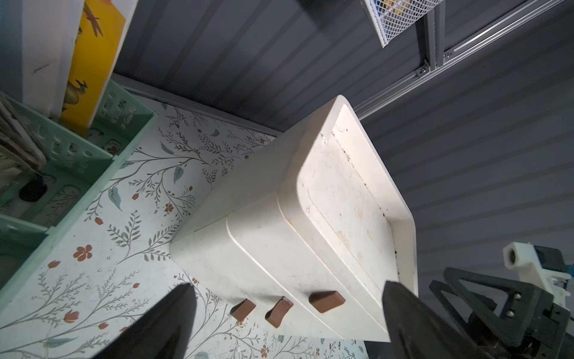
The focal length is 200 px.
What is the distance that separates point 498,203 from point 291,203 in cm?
59.7

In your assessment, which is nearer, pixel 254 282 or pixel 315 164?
pixel 315 164

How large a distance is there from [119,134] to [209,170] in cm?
15.0

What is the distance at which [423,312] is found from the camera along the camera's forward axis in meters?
0.074

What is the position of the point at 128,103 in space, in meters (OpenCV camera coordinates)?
(-0.203, -0.091, 0.258)

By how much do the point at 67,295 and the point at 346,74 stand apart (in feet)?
2.030

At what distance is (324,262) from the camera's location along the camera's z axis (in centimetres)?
19.0

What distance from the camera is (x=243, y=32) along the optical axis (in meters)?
0.351

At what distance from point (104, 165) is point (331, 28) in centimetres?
42.2

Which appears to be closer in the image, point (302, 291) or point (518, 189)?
point (302, 291)

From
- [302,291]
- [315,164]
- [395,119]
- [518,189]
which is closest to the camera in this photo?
[315,164]

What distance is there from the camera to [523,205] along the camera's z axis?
1.494 ft

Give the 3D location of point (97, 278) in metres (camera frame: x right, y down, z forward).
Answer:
(-0.223, 0.110, 0.237)

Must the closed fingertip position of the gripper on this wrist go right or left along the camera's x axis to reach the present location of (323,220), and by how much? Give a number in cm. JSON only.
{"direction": "right", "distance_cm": 3.1}

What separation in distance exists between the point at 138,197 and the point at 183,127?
0.155 meters

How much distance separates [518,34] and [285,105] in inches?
22.65

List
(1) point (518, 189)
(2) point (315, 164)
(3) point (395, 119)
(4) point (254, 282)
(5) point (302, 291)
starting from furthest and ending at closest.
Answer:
(3) point (395, 119)
(1) point (518, 189)
(4) point (254, 282)
(5) point (302, 291)
(2) point (315, 164)

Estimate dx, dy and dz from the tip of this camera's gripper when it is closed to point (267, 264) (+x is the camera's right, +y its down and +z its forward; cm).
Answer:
(-2.1, 4.0, 13.0)

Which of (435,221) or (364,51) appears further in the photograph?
(435,221)

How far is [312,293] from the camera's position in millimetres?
237

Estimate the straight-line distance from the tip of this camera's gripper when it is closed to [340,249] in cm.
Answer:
9.8

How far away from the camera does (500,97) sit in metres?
0.489

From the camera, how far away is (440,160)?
0.557m

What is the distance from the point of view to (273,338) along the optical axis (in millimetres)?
383

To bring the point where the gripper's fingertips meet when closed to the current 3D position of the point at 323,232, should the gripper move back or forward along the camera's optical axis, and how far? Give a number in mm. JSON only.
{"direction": "forward", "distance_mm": 75}

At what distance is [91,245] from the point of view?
24.2 centimetres

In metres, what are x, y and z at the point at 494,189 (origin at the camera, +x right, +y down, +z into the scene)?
(0.505, 0.023, 0.486)
